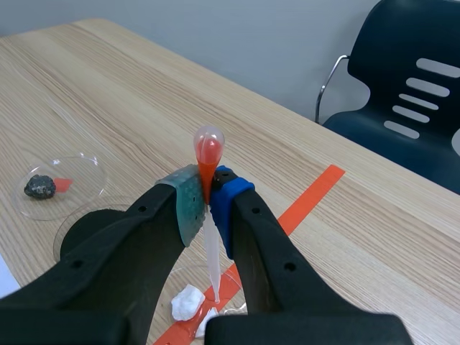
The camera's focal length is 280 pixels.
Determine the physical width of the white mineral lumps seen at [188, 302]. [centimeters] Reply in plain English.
The white mineral lumps seen at [188, 302] is roughly 2.9 centimeters across.
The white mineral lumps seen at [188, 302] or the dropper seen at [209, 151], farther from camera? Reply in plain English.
Of the white mineral lumps seen at [188, 302] and the dropper seen at [209, 151], the one farther from the camera is the white mineral lumps.
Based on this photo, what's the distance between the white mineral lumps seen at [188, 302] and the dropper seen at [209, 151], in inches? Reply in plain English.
The estimated distance from the dropper seen at [209, 151] to the white mineral lumps seen at [188, 302] is 6.6 inches.
